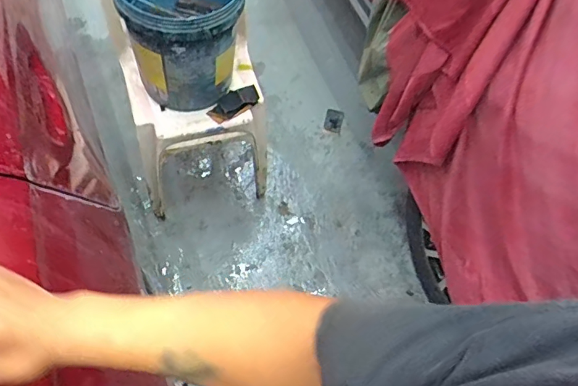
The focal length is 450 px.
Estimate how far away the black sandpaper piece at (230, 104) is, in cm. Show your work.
Edge pixels: (208, 116), (256, 90)
Real span ≈ 15.5 cm
Apparent span = sqrt((256 - 208)^2 + (116 - 90)^2) = 55 px
Depth = focal length * real span / apparent span = 450 * 15.5 / 55 = 126.8 cm
